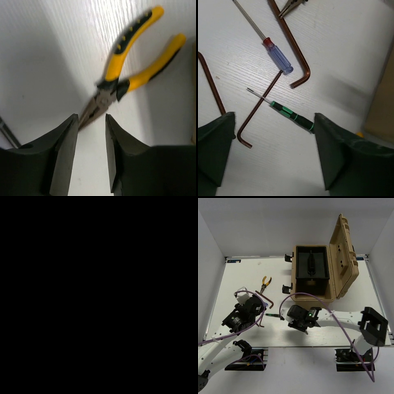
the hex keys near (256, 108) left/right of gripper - Left
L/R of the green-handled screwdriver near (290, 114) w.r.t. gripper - Right
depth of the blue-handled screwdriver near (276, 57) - 30.7 cm
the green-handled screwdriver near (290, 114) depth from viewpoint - 30.5 cm
